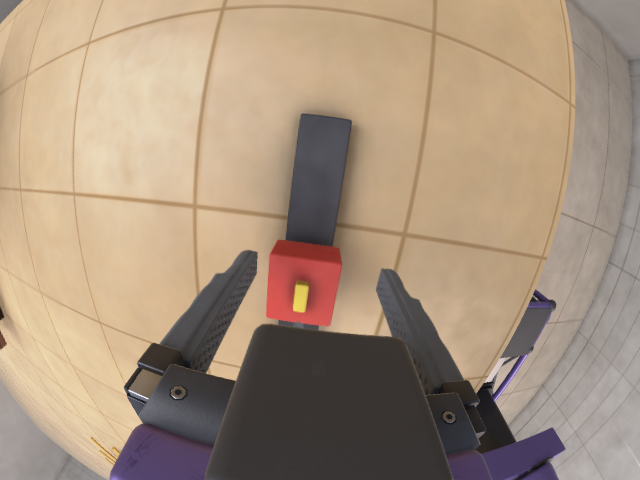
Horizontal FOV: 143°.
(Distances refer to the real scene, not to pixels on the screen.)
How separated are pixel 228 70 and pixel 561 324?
7.235 feet

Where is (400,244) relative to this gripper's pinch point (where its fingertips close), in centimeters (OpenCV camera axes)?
(8.4, -1.6, 9.0)

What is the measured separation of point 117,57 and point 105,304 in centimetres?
35.6

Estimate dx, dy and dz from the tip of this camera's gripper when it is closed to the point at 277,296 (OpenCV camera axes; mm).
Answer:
(-33, 24, 31)

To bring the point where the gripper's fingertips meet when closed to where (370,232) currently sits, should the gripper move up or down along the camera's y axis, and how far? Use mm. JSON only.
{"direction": "up", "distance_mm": 28}

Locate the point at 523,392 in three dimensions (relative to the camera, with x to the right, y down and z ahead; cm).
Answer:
(172.6, 129.3, 141.7)

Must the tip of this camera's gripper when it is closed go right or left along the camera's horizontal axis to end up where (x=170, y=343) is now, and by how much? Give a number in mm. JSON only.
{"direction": "left", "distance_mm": 50}

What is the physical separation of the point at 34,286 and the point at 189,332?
24.59 inches

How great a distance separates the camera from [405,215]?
247 millimetres

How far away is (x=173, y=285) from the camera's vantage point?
279 mm

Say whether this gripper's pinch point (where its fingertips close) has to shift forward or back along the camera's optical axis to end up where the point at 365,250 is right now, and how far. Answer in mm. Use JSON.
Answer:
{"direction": "forward", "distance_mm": 93}

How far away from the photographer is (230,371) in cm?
32.3

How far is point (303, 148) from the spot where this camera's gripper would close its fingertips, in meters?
0.110

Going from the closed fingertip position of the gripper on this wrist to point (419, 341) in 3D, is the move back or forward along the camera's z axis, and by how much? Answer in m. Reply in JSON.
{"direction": "back", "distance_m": 0.072}

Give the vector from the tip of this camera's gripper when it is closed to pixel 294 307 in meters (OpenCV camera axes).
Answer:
(-0.018, 0.031, 0.024)

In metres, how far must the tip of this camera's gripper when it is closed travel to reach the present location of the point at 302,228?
0.076

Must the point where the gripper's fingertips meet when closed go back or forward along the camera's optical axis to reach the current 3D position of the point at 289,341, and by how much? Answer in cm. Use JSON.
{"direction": "back", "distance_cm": 12.4}

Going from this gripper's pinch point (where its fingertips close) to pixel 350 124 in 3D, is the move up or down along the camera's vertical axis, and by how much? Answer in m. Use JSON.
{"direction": "up", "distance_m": 0.120}

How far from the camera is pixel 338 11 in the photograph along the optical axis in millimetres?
182

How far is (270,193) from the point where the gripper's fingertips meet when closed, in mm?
111
